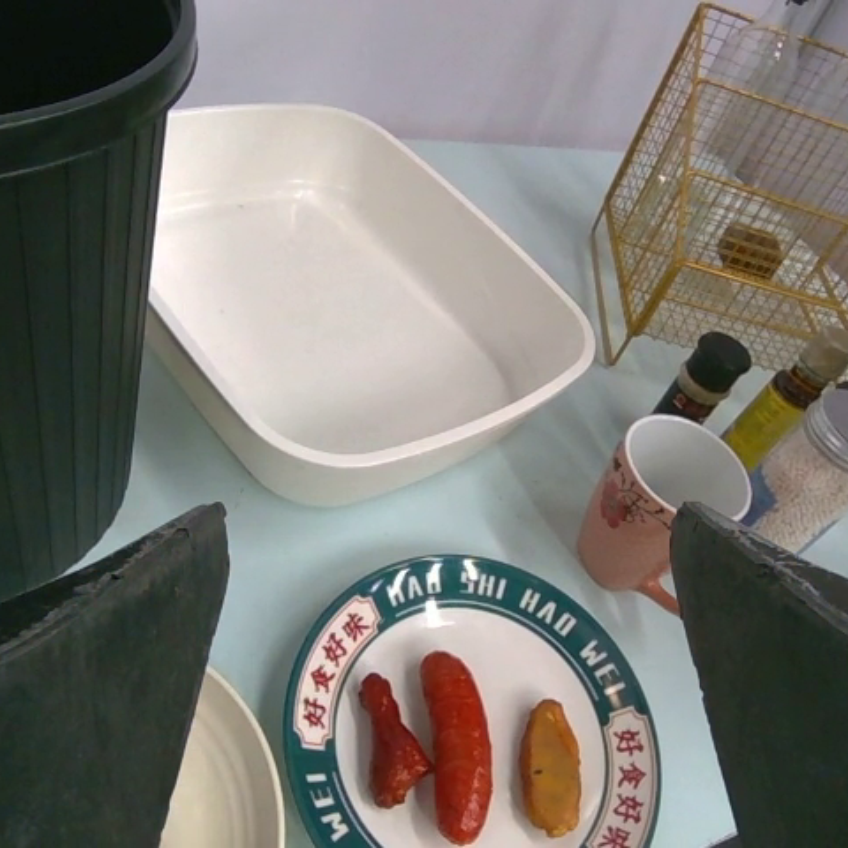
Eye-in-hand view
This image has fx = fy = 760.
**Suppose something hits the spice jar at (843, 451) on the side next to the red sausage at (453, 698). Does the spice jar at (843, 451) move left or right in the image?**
right

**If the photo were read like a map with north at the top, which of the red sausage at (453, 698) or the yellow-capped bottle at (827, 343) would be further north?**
the yellow-capped bottle

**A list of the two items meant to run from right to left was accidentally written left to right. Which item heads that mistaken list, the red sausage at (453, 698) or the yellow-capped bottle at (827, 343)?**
the red sausage

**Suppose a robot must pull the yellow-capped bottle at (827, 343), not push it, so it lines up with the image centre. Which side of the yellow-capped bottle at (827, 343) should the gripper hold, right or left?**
left

